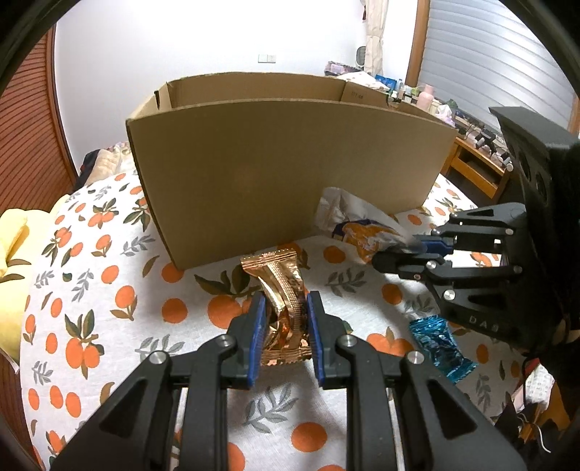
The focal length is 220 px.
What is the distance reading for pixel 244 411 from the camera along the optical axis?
10.0 cm

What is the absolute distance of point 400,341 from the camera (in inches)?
5.46

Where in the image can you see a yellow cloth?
[11, 254]

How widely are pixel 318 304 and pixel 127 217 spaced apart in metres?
0.222

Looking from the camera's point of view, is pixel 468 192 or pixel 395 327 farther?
pixel 468 192

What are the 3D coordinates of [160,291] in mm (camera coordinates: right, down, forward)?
(-99, 39, 149)

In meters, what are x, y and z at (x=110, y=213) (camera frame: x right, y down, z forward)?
(-0.210, -0.032, 0.201)

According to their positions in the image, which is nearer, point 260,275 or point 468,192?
point 260,275

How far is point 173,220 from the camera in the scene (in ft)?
0.419

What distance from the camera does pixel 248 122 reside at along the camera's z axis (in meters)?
0.101

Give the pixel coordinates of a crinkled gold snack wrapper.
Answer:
(282, 286)

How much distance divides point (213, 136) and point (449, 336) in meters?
0.207

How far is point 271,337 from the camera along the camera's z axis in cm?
11.0

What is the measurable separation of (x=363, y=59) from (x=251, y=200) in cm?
245.5

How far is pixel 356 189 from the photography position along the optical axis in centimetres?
17.9

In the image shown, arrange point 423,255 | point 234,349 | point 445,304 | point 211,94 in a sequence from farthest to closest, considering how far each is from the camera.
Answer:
point 211,94
point 423,255
point 445,304
point 234,349

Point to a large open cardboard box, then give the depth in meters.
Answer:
(290, 163), 0.133 meters

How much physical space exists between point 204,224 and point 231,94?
0.789ft

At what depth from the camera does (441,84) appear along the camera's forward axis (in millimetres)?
1135

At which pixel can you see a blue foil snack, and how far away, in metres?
(439, 344), 0.124 metres

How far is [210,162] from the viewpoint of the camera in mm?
110
